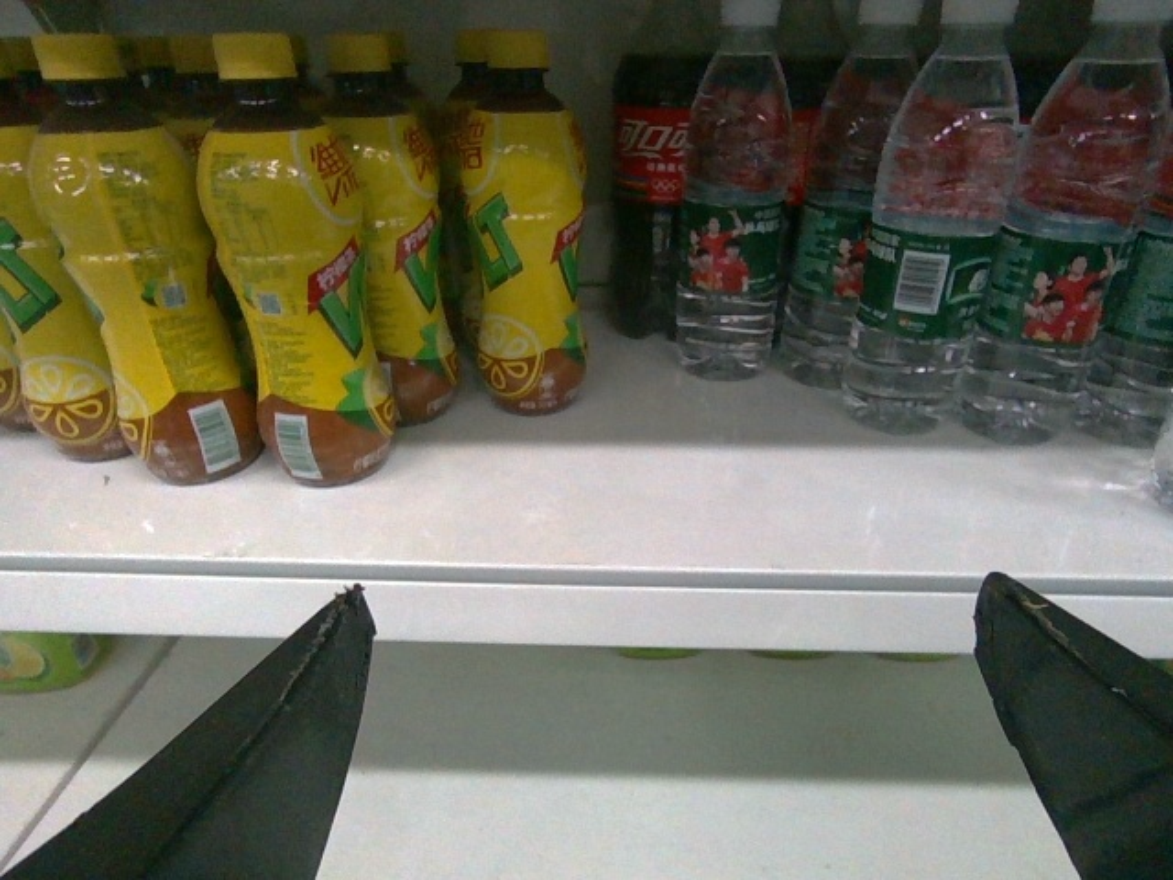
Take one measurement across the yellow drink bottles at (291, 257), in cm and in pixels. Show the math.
Actual size: about 5.9 cm
Edge pixels: (226, 274), (359, 240)
Apparent size = sqrt((359 - 226)^2 + (274 - 240)^2) = 137 px
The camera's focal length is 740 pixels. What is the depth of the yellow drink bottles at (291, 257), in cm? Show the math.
Depth = focal length * actual size / apparent size = 740 * 5.9 / 137 = 31.9 cm
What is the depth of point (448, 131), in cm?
38.3
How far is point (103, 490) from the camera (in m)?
0.375
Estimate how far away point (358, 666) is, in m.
0.096
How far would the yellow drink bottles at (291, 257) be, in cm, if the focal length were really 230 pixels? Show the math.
Depth = focal length * actual size / apparent size = 230 * 5.9 / 137 = 9.9 cm
